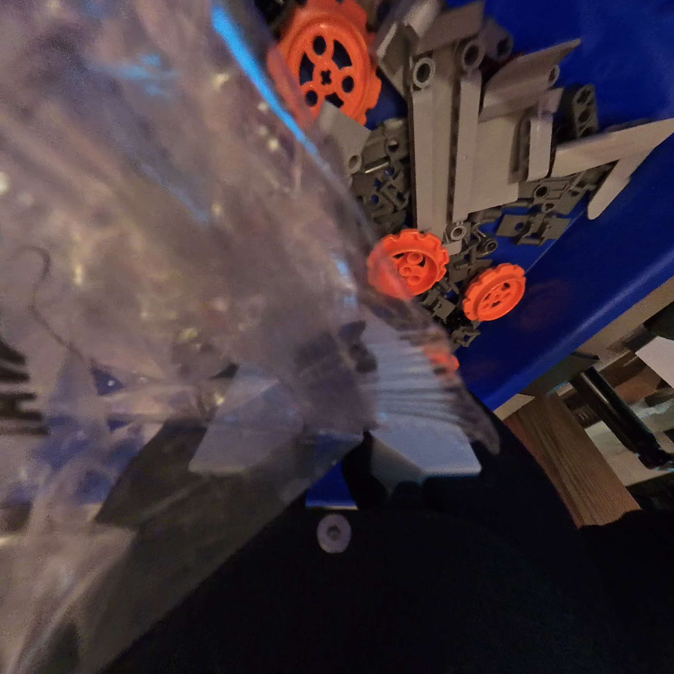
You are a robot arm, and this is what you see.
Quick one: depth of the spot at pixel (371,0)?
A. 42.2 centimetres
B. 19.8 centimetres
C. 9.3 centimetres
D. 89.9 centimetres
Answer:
C
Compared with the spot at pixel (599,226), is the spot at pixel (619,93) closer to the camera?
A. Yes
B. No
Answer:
A
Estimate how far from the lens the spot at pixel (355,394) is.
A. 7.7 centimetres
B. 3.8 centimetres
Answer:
A
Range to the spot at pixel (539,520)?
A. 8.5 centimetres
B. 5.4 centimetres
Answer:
B
